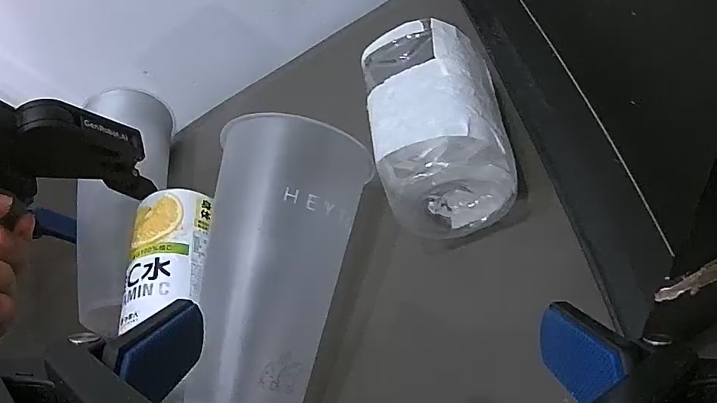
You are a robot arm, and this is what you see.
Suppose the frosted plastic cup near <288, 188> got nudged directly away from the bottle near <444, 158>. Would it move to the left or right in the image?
Left.
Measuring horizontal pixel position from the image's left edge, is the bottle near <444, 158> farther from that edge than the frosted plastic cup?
Yes.
